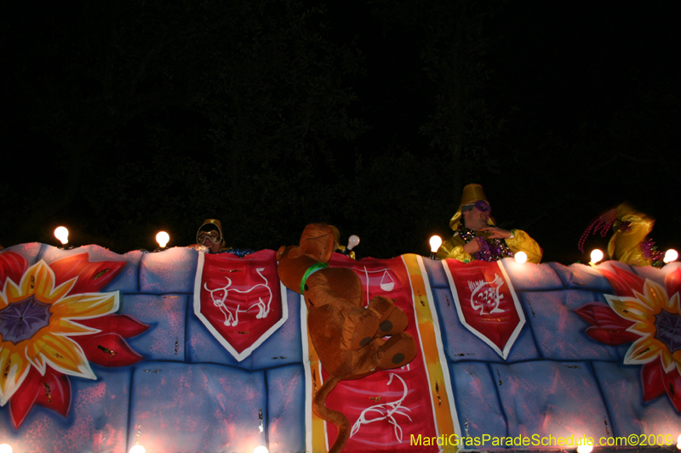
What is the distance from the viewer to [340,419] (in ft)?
6.70

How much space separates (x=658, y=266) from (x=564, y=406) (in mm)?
1514

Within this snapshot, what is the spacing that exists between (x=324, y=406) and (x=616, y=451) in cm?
146

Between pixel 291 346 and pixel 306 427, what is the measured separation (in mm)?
389

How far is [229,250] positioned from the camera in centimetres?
378

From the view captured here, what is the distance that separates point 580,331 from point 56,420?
2.63 m

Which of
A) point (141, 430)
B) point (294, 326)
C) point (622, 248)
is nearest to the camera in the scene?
point (141, 430)

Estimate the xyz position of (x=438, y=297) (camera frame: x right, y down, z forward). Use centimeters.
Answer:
(55, 39, 261)

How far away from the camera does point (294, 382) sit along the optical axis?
2.22 meters

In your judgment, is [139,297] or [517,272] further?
[517,272]

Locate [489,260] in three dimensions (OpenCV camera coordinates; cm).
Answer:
(108, 25, 340)

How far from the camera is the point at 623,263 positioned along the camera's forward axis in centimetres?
300

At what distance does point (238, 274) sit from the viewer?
2.58m

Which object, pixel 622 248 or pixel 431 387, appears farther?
pixel 622 248

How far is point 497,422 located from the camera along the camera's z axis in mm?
2242

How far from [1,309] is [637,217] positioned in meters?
3.97

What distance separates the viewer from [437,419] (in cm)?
222

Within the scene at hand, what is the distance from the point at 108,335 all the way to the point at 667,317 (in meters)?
3.08

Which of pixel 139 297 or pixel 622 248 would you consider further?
pixel 622 248

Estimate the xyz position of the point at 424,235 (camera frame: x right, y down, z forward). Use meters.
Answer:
(1.56, 0.17, 8.71)

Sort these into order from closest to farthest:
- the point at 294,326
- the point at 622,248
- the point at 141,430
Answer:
1. the point at 141,430
2. the point at 294,326
3. the point at 622,248

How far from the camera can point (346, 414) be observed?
219 cm

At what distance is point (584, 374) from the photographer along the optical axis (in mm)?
2443
